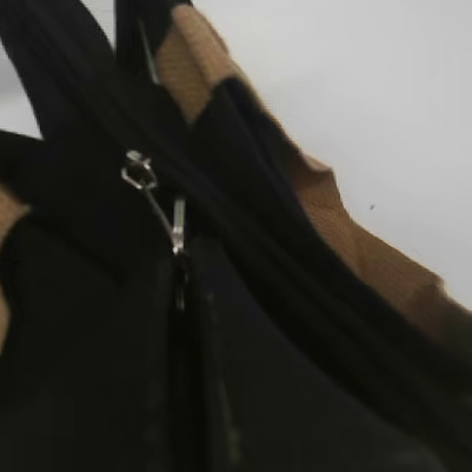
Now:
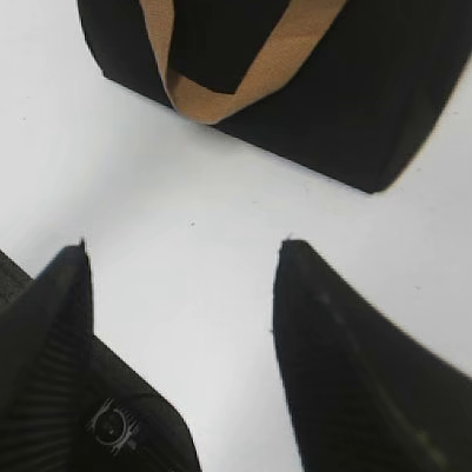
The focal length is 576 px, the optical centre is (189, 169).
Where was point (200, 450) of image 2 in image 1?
out of view
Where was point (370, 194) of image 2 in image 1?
out of view
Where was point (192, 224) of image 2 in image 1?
out of view
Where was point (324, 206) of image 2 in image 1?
out of view
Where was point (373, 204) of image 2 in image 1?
out of view
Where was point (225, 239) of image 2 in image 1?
out of view
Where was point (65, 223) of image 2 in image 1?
out of view
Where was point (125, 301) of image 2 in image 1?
out of view
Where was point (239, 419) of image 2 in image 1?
out of view
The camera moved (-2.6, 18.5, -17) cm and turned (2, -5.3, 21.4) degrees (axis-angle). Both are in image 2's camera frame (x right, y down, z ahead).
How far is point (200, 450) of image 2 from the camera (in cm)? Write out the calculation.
Same point in image 1: out of view, so can't triangulate
Depth by eye: about 34.1 cm
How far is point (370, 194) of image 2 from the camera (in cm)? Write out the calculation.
Same point in image 1: out of view, so can't triangulate
Depth by eye: about 38.3 cm
